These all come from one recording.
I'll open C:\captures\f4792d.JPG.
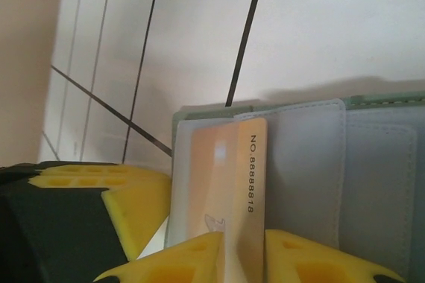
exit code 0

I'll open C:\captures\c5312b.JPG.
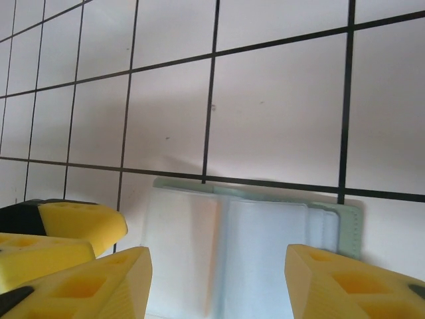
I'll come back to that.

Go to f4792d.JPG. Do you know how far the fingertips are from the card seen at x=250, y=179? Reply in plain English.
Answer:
About 22 mm.
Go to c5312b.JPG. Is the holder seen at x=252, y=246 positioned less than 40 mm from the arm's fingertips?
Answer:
no
